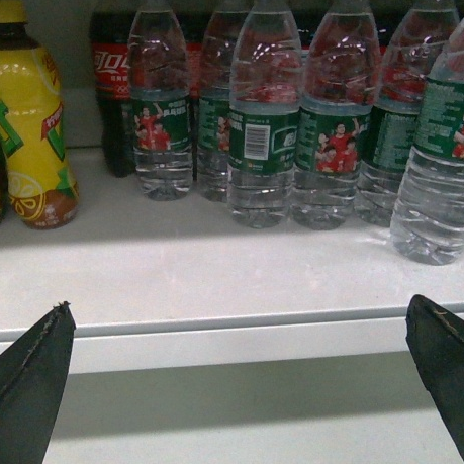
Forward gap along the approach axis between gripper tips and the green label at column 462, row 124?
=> The green label at column 462, row 124: 0.208 m.
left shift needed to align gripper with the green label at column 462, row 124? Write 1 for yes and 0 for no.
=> 0
